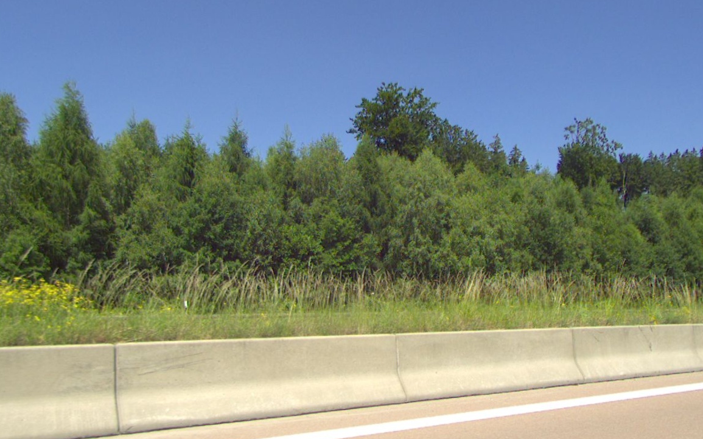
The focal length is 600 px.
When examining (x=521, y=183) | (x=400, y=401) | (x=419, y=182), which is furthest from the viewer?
(x=521, y=183)

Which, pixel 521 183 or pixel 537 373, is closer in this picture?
pixel 537 373

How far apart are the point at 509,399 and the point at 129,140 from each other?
37479 millimetres

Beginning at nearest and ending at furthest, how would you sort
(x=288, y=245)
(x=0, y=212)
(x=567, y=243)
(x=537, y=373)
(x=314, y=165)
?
(x=537, y=373), (x=0, y=212), (x=288, y=245), (x=314, y=165), (x=567, y=243)

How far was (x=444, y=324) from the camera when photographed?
8.42 meters

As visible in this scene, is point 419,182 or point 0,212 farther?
point 419,182

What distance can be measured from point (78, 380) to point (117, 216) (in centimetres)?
3470

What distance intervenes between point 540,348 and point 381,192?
41357 millimetres

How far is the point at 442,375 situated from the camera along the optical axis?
7.93 meters

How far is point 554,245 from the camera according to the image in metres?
56.0

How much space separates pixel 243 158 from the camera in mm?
48160

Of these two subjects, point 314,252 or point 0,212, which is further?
point 314,252

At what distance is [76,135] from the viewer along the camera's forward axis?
3716cm

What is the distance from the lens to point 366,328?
771 centimetres

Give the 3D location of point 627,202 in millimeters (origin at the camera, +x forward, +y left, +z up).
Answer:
(75173, -33008, 1722)

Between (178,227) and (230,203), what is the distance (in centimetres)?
370

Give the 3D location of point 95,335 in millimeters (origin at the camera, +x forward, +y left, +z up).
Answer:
(5785, 2577, -1122)

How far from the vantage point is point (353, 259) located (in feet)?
145

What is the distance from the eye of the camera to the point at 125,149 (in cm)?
3969

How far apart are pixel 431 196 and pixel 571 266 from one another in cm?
1709

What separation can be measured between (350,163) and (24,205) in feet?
75.0

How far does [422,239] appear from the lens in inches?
1864

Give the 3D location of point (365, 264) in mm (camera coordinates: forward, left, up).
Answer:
(44594, -994, -3215)
